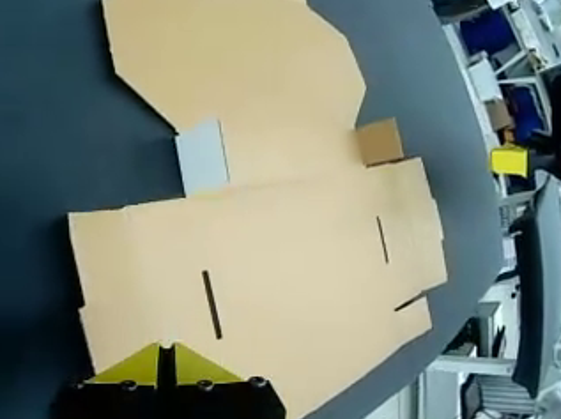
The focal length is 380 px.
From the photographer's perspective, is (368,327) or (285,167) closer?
(285,167)

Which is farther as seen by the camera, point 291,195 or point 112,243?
point 291,195

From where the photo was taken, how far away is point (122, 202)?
19.5cm

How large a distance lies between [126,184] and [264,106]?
0.416ft

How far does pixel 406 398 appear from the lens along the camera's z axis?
172.5cm

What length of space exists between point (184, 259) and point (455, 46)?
4040mm

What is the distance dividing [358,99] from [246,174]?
0.172 meters

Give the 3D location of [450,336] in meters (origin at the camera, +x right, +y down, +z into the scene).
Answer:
(0.237, 0.162, 0.444)

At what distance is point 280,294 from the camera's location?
257mm

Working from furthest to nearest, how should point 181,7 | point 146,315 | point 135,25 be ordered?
point 181,7, point 135,25, point 146,315

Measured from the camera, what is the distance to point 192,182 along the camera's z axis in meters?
0.216

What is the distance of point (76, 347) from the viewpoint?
0.539 ft

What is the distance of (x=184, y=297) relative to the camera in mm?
209

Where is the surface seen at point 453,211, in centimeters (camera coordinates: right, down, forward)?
(24.8, 0.2, 48.8)

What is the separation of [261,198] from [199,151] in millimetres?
64

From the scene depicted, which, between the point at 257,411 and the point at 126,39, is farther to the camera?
the point at 126,39

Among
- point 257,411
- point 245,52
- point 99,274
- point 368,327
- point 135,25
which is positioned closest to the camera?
point 257,411

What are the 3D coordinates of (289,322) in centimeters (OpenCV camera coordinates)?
(0.9, 8.0, 25.9)

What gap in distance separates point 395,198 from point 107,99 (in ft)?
0.947

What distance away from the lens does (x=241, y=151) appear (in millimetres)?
255

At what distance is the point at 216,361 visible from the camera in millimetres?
216

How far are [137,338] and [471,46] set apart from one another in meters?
4.556

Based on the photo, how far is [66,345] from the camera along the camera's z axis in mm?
161
